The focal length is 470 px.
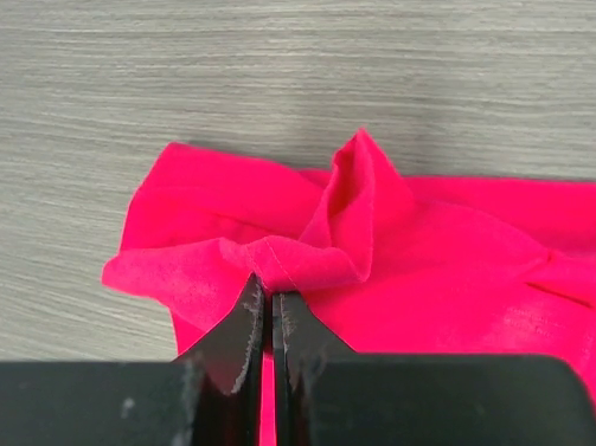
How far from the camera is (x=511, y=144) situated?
25.3 centimetres

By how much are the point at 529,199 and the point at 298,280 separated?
163 mm

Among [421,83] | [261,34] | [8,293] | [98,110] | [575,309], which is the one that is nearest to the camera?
[575,309]

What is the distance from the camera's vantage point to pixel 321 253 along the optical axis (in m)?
0.147

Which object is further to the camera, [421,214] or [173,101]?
[173,101]

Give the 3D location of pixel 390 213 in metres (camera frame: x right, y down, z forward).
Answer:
(0.047, -0.005, 0.240)

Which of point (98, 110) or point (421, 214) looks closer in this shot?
point (421, 214)

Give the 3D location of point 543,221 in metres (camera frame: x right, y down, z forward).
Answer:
(0.127, -0.001, 0.244)

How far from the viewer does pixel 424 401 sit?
0.033m

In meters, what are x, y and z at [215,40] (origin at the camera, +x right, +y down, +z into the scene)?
(-0.053, -0.115, 0.294)

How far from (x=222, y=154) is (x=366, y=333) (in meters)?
0.135

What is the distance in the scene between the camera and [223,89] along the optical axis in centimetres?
29.3

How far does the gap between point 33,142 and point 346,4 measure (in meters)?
0.238

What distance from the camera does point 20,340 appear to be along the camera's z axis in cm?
33.8

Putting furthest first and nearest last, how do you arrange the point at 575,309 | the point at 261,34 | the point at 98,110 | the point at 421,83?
the point at 98,110, the point at 261,34, the point at 421,83, the point at 575,309

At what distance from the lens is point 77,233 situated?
323mm

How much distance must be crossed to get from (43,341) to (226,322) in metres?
0.294

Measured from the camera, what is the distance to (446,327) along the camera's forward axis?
0.815 ft

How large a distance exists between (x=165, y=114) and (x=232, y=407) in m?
0.287

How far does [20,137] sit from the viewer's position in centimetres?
33.3

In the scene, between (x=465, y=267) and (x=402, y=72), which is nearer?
(x=465, y=267)

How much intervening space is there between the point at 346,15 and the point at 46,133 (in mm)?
223

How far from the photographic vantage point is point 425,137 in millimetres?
264
